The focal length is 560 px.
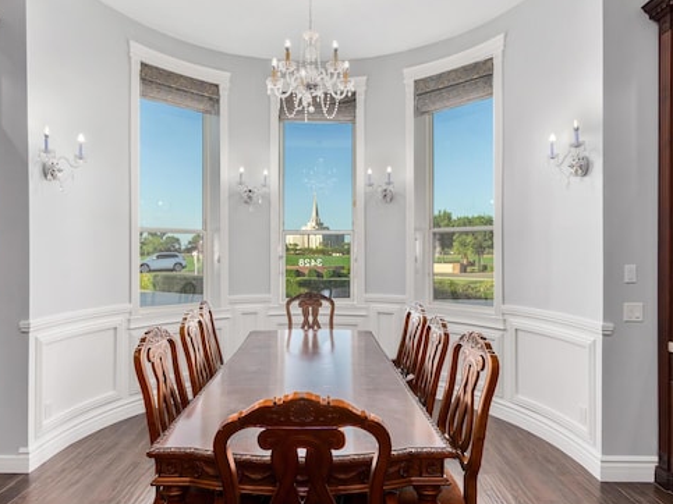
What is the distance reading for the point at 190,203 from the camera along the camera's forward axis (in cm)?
541

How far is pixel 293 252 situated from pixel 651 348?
11.1ft

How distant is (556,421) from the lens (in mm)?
4052

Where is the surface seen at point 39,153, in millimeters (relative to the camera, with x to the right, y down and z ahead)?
(-1938, -641, 3589)

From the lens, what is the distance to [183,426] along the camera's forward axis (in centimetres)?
191

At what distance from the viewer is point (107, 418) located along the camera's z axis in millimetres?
4413

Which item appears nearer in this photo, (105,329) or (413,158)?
(105,329)

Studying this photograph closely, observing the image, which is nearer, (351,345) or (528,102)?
(351,345)

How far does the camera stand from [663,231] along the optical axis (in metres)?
3.41

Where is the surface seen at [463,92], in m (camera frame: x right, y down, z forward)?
(1.16, -1.47, 5.21)

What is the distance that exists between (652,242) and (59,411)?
4.05 meters

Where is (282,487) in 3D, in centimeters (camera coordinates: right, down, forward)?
(-14, 60, 141)

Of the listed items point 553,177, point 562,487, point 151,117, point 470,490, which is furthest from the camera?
point 151,117

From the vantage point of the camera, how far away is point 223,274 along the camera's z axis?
18.0ft

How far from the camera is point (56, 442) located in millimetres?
3762

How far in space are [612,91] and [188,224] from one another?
3.72 metres

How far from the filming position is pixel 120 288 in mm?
4616

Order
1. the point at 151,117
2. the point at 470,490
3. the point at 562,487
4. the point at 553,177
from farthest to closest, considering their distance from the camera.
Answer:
1. the point at 151,117
2. the point at 553,177
3. the point at 562,487
4. the point at 470,490

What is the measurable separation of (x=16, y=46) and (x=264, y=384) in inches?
106

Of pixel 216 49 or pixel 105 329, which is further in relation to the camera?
pixel 216 49

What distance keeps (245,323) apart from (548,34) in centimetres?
369

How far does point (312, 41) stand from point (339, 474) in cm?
285

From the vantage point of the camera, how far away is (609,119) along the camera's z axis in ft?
11.4
